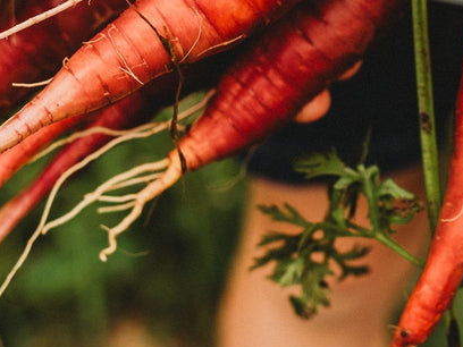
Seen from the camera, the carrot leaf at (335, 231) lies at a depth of 32 centimeters.
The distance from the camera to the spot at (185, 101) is 37 centimeters.
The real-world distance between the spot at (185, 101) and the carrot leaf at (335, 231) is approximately 6 centimeters.
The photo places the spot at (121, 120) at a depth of 36 centimeters.
